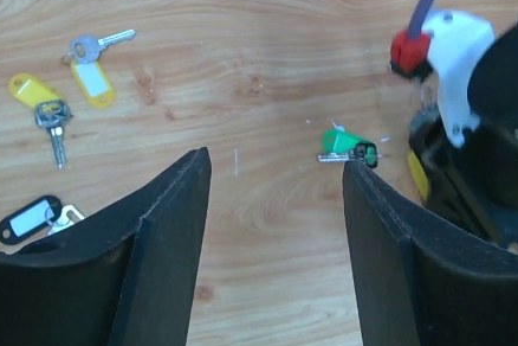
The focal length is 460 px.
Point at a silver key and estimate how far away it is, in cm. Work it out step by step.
Position in the image: (85, 49)
Opposite edges: (70, 54), (135, 32)
Span in the image = sqrt((135 - 70)^2 + (54 - 32)^2) = 69 px
Real span: about 5.5 cm
Depth = focal length * real span / span in the image = 460 * 5.5 / 69 = 36.7 cm
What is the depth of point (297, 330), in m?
0.357
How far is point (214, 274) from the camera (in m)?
0.357
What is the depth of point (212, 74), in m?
0.397
